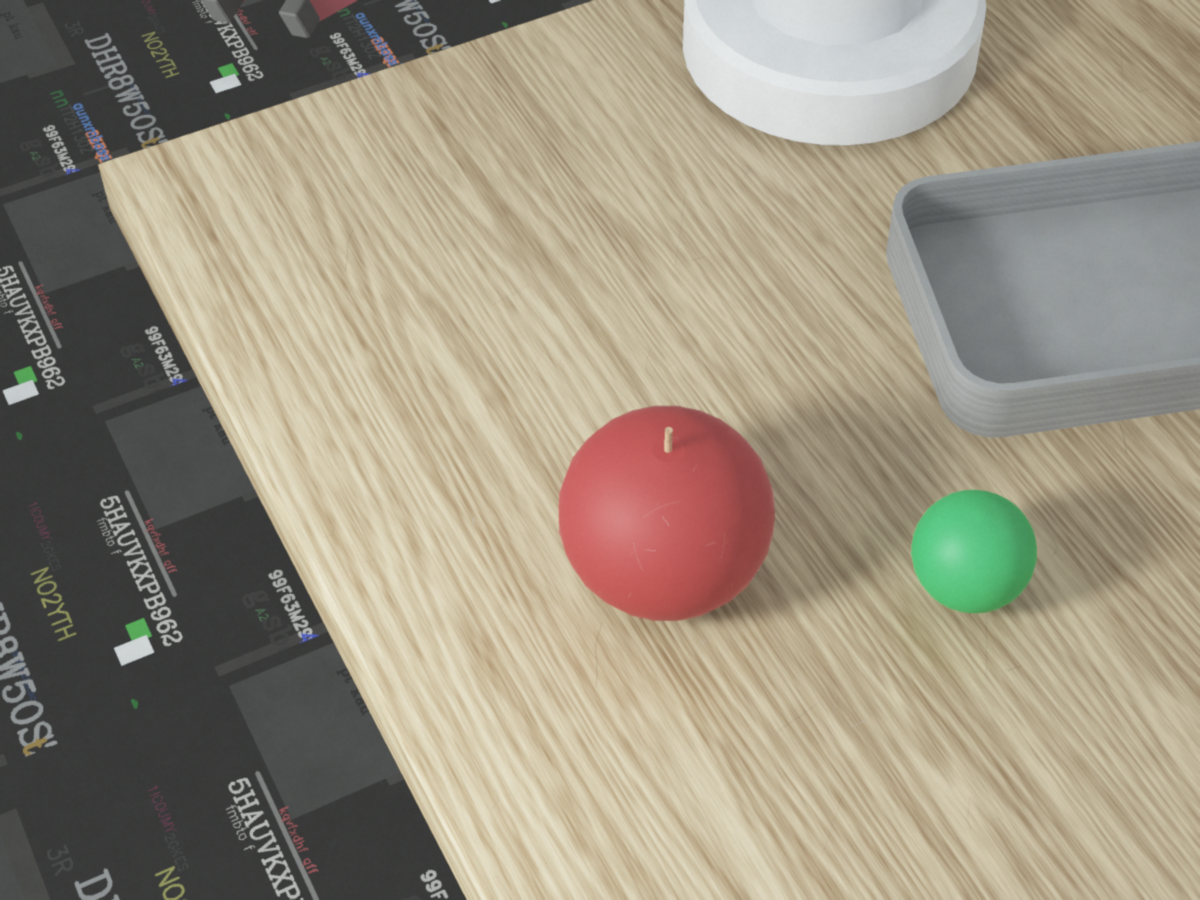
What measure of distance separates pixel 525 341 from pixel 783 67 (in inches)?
6.49

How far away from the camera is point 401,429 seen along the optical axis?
76.1 centimetres

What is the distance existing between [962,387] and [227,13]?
0.314m

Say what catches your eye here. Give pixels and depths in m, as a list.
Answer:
- ball (974, 551): 0.675 m

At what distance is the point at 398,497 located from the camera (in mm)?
740

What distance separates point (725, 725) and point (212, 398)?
0.255 metres

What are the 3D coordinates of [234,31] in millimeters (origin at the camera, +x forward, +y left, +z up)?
(2313, 420, 481)

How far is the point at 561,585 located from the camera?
71.5cm

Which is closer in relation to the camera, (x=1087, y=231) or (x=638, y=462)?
(x=638, y=462)

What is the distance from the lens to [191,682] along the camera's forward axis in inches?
69.06

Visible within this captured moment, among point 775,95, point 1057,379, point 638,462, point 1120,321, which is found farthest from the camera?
point 775,95

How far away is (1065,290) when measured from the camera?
0.800 meters

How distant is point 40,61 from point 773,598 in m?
1.787

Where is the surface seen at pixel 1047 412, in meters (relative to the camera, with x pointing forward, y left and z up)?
(0.749, -0.167, 0.014)

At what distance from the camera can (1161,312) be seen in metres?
0.792

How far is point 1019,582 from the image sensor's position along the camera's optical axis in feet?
2.239

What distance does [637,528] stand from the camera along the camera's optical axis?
657 mm

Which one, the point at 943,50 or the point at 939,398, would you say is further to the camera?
the point at 943,50
